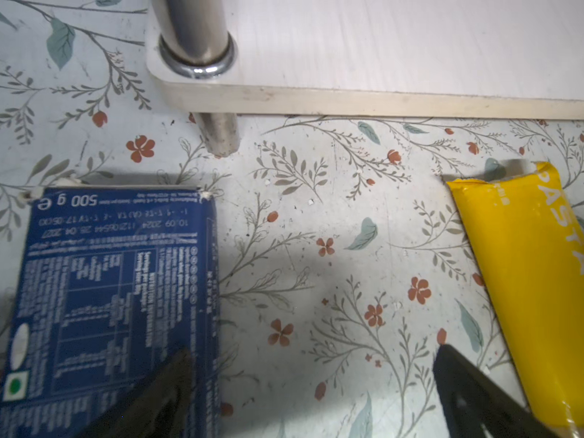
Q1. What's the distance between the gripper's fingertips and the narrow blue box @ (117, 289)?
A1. 8.3 centimetres.

